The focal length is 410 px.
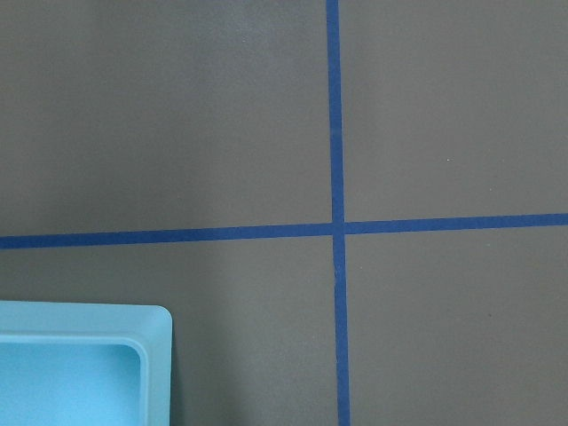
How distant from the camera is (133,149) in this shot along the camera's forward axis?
0.328 m

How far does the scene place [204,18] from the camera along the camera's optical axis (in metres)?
0.326

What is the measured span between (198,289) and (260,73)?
7.20 inches

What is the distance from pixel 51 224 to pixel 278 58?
22.5 cm

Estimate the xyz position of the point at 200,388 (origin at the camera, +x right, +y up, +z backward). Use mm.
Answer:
(-70, -146, -339)

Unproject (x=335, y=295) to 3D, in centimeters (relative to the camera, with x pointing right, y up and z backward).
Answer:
(4.2, -7.0, -34.1)

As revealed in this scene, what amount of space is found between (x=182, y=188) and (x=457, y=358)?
0.272 meters

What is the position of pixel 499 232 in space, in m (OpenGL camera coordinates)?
(0.182, -0.018, -0.346)

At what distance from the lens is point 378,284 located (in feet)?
1.123

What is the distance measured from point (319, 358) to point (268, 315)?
0.056 m

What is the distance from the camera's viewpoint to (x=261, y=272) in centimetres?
33.7

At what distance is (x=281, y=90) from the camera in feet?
1.087

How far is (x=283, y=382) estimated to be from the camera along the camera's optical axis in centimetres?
34.2

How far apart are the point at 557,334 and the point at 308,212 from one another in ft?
0.791

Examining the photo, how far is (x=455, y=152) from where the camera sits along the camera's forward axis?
340mm

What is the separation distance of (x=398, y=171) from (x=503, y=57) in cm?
13.0

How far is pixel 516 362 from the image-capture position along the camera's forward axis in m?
0.351

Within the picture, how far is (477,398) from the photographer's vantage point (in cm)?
35.0
